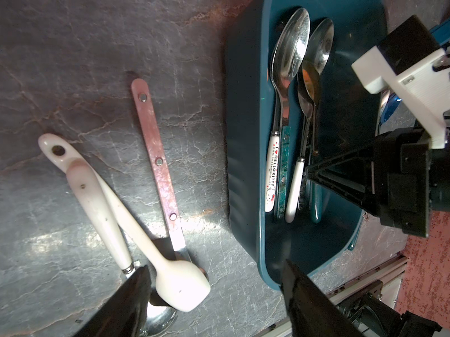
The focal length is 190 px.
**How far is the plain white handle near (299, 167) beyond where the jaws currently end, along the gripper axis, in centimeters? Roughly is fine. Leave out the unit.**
14

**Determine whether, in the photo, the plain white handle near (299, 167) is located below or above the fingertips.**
Above

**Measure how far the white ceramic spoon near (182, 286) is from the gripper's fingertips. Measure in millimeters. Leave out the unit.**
85

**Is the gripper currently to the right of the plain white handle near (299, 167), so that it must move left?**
No

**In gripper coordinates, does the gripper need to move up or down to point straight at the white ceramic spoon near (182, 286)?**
down

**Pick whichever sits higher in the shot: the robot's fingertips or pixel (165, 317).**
The robot's fingertips

